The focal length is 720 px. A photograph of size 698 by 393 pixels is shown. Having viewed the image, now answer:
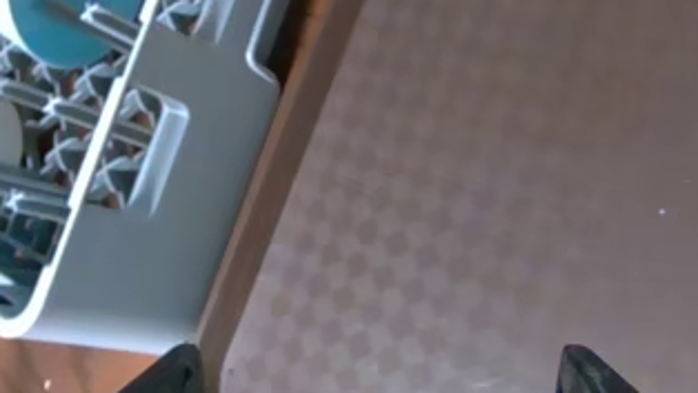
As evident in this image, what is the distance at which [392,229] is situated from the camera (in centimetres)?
35.9

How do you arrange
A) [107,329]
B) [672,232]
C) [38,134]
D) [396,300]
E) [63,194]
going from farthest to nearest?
[38,134]
[63,194]
[107,329]
[396,300]
[672,232]

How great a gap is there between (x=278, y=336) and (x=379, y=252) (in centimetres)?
7.1

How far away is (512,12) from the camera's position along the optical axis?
34.7 cm

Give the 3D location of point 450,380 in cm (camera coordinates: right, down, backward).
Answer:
(4.6, 8.2, -32.8)

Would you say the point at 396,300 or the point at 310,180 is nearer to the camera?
the point at 396,300

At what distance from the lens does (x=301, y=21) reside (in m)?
0.418

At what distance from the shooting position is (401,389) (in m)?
0.340

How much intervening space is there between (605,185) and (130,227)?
227 millimetres

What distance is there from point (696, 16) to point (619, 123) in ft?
0.185

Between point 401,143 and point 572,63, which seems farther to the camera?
point 401,143

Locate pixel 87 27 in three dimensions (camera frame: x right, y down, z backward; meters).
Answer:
(-0.154, -0.100, -0.424)

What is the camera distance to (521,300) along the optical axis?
31.8 cm

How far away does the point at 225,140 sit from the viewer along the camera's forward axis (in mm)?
395

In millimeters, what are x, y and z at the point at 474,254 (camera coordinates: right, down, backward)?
(58, 26, -334)

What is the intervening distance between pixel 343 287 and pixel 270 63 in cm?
14.4

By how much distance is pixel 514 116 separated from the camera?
33.6 cm

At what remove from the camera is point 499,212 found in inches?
13.04

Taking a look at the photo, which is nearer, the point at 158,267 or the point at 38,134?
the point at 158,267

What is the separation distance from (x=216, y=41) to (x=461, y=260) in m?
0.168

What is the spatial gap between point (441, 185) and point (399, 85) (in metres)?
0.061

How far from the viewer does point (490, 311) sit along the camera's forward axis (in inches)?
12.77

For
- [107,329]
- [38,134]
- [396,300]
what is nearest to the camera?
[396,300]
